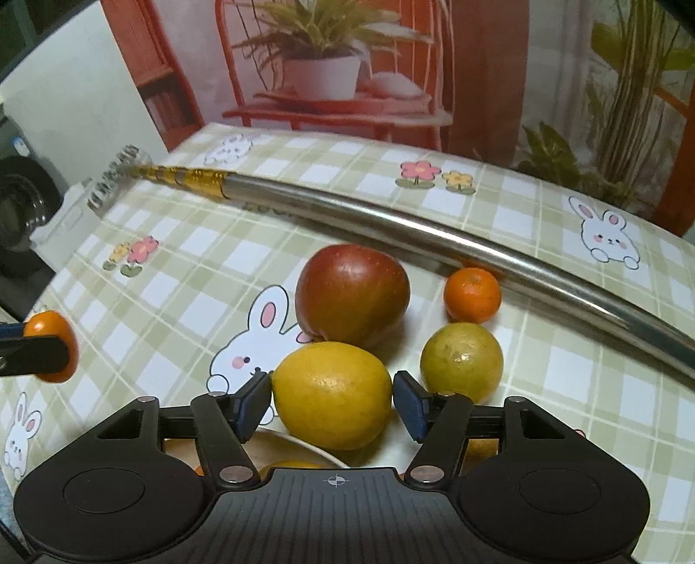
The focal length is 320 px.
Query: Tell me the distance from the camera to the spot at (588,372). Answer in m.
Result: 0.164
Query: Tell me the distance from the camera to the yellow lemon at (332,395). Answer in m.
Result: 0.126
Query: Tell me the distance from the camera to the tiny orange at (473,295). Answer in m.
Result: 0.184
Query: Tell me the distance from the camera to the red apple at (352,295). Answer in m.
Result: 0.168
Query: Tell me the distance from the camera to the spot at (155,82). Answer in m.
Result: 0.543
Query: Tell me the distance from the camera to the greenish citrus at (462,360). Answer in m.
Result: 0.152
